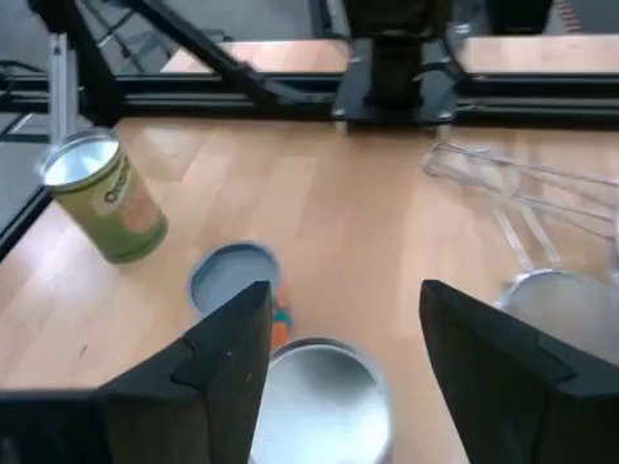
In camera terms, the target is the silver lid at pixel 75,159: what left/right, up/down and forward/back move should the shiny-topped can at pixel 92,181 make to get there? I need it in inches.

0.8 inches left, then 0.7 inches up, then 0.5 inches forward

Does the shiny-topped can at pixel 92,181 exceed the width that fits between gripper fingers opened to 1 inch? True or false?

True

